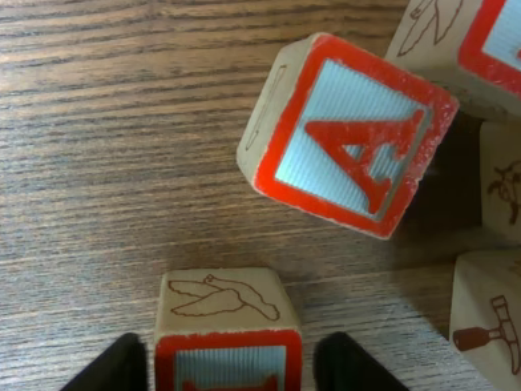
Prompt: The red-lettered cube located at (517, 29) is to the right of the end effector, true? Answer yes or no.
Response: Yes.

